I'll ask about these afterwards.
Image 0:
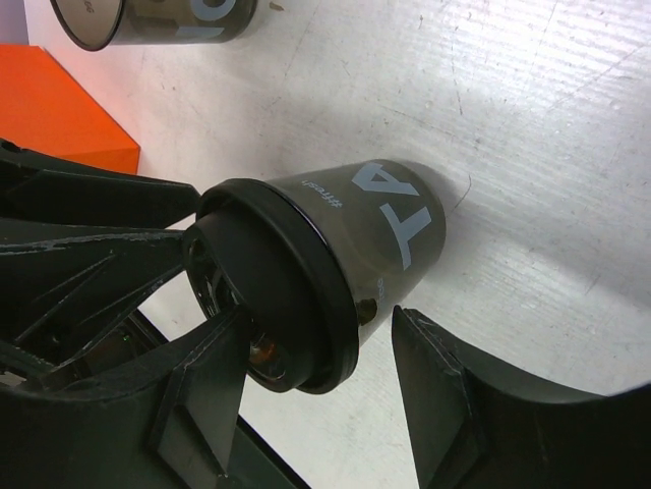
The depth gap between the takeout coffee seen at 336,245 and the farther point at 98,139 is 0.220 m.
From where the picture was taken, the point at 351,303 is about 0.131 m away.
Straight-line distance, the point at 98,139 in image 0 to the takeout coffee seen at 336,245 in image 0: 0.315 m.
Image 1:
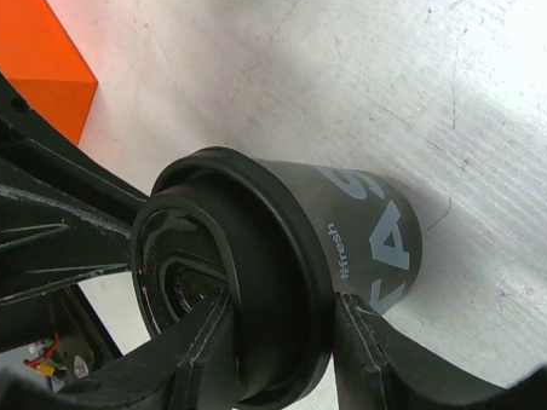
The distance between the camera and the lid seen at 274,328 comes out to 0.127 m.
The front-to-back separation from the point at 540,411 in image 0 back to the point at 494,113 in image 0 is 0.131 m.
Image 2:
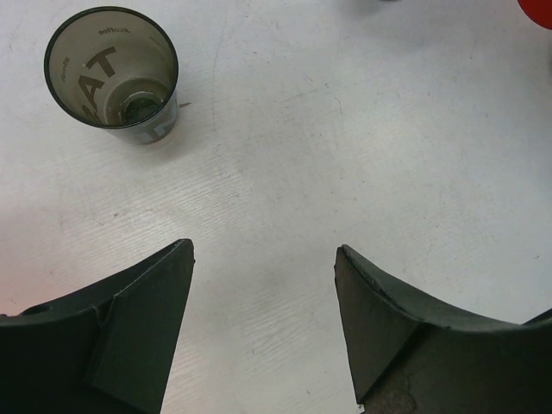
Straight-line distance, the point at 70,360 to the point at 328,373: 0.309 m.
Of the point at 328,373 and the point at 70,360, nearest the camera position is the point at 70,360.
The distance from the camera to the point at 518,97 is 0.383 m.
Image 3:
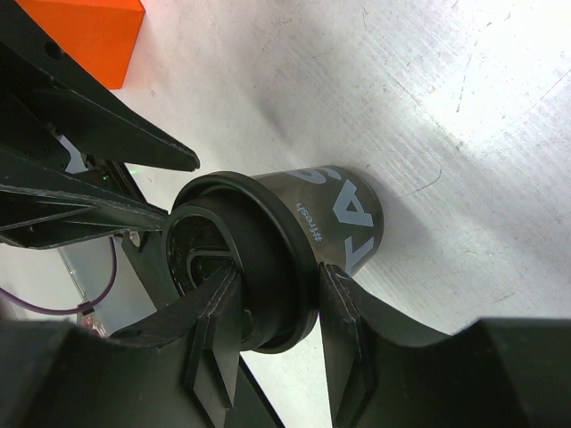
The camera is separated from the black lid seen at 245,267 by 0.127 m.
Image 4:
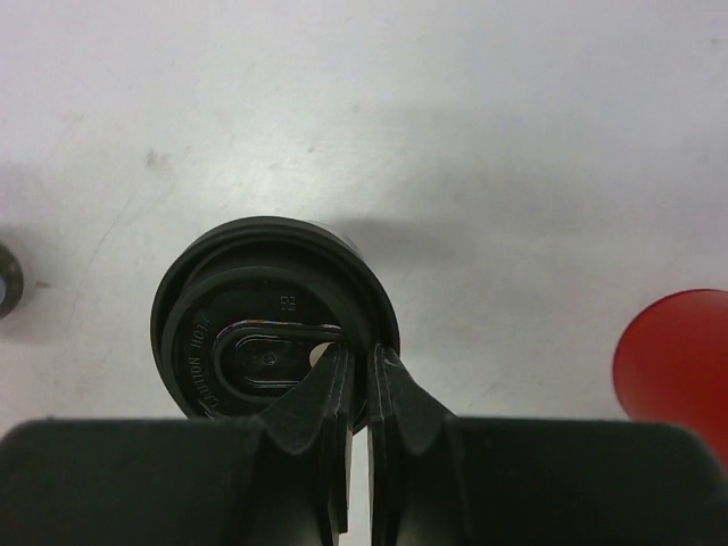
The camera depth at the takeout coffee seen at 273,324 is 0.146 m.
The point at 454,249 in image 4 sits 0.294 m from the camera.
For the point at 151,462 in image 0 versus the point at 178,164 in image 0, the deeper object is the point at 178,164 in image 0.
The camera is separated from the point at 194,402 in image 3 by 0.067 m.
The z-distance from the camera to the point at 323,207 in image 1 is 0.154 m.
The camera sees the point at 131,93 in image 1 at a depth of 0.360 m.
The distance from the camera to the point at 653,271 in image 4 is 0.285 m.
